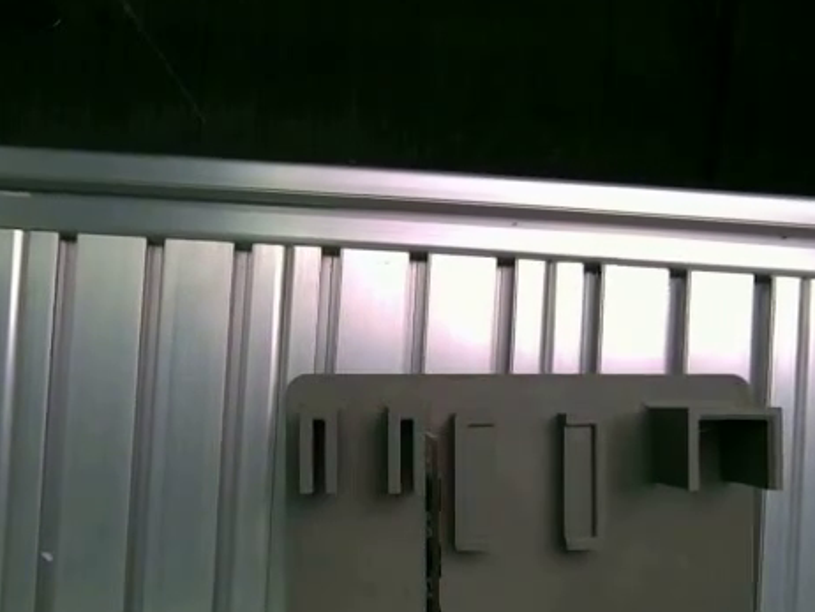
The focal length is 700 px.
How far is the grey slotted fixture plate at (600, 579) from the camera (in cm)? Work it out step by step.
Actual size ≈ 20.8 cm
Edge pixels: (288, 576), (754, 576)
Apparent size = 754 - 288 = 466 px
Distance = focal length * actual size / apparent size = 700 * 20.8 / 466 = 31.2 cm
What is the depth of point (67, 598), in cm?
30.8
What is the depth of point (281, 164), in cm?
31.5
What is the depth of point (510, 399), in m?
0.308
